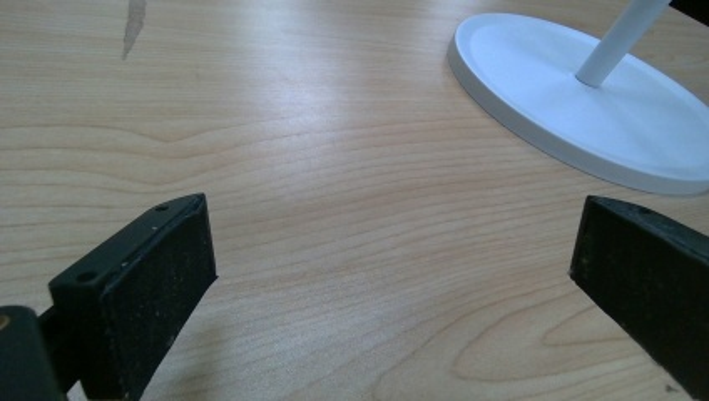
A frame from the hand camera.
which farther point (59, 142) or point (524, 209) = Point (524, 209).
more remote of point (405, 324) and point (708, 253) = Point (405, 324).
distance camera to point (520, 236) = 162 millimetres.
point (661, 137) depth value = 236 millimetres.
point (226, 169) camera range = 151 millimetres.
